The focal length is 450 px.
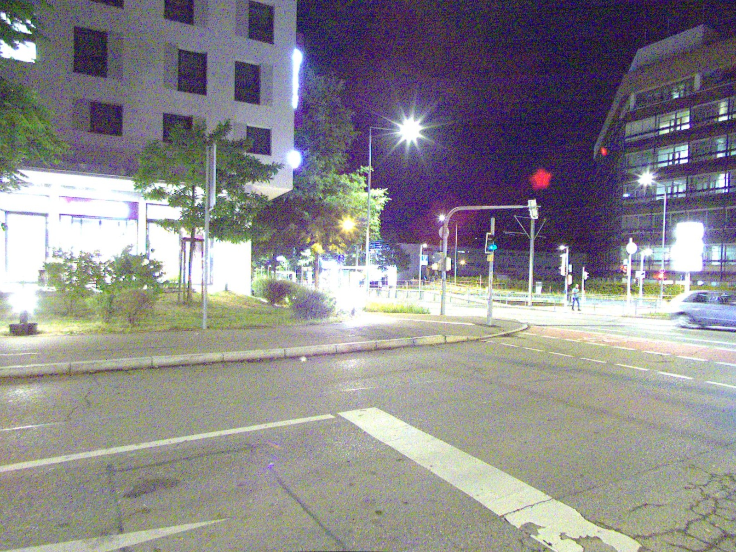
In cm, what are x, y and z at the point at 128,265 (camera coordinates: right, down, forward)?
(-592, -26, 1087)

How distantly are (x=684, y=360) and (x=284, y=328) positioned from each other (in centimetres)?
786

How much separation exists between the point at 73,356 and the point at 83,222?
14.7 metres

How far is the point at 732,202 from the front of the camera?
5095 cm

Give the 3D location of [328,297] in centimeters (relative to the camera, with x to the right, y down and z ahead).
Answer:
(-113, 59, 1292)

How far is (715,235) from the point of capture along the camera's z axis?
52258 mm

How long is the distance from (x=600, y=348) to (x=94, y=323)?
1062 centimetres

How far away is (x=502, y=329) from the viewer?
13269 mm

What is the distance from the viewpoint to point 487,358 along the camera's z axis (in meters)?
8.40

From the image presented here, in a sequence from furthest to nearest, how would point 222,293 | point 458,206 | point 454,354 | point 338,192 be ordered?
point 338,192, point 458,206, point 222,293, point 454,354

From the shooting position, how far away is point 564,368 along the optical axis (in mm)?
7575

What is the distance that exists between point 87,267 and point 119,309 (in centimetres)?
250

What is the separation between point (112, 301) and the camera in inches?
357

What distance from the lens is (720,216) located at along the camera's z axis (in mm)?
51977

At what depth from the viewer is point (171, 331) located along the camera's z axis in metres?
8.44

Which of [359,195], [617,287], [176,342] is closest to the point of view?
[176,342]

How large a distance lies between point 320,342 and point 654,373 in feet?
18.4

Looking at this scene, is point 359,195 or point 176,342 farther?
point 359,195

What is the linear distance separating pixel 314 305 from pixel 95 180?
36.3ft

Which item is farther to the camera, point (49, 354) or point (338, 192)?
point (338, 192)

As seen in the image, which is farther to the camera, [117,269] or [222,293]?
[222,293]

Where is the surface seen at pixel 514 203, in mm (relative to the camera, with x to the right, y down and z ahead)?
(7854, -3753, 24784)

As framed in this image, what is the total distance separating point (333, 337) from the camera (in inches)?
356
